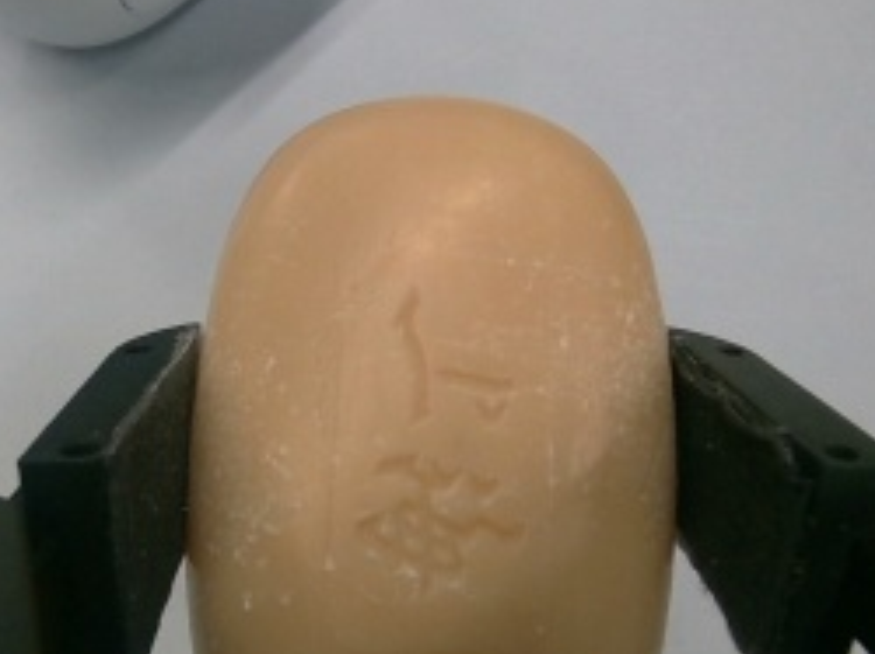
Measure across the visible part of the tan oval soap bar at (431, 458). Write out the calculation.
Actual size ≈ 5.8 cm
Opposite edges: (194, 458), (670, 458)
Size in pixels = 670 - 194 = 476 px
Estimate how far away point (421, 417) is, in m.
0.083
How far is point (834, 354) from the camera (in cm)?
19.8
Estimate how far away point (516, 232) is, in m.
0.091
